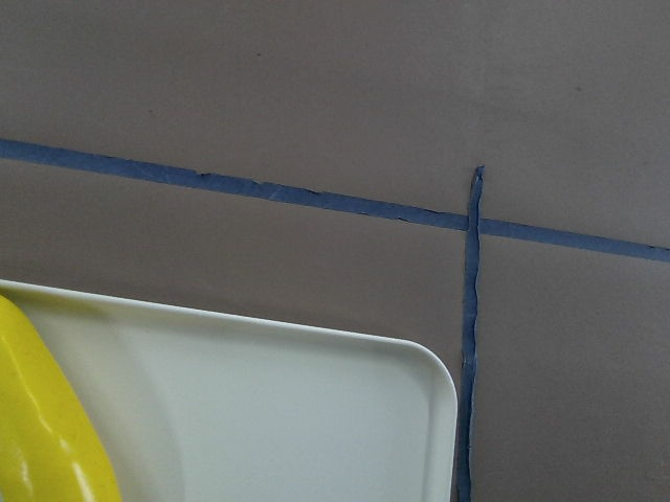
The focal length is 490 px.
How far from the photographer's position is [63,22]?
263 millimetres

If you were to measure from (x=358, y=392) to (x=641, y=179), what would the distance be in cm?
25.3

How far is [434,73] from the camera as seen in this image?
0.315 meters

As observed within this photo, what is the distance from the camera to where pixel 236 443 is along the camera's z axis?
0.811ft

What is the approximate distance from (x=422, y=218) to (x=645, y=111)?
0.662 ft

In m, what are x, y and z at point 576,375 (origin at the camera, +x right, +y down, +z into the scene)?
(0.151, 0.077, 0.305)

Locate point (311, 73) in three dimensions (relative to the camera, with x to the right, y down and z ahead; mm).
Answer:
(-15, -109, 294)

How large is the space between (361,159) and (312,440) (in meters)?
0.162

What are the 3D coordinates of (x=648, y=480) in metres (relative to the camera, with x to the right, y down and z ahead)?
(0.198, 0.143, 0.305)

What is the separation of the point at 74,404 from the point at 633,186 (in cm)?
36.6

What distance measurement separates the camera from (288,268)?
271 millimetres

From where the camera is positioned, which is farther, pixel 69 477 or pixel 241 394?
pixel 241 394

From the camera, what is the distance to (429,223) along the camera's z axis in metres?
0.296

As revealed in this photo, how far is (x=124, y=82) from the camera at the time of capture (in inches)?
10.47

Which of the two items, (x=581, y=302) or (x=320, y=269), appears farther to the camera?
(x=581, y=302)

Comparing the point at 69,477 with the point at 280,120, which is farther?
the point at 280,120

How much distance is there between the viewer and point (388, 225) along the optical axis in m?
0.290

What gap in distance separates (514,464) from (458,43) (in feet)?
0.877

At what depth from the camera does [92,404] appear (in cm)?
23.4

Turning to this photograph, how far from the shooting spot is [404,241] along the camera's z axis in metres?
0.291

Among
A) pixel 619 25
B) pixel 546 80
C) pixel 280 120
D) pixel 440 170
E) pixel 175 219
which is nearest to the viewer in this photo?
pixel 175 219

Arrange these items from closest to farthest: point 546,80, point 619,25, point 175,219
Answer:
point 175,219, point 546,80, point 619,25

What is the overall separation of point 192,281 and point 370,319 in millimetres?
100
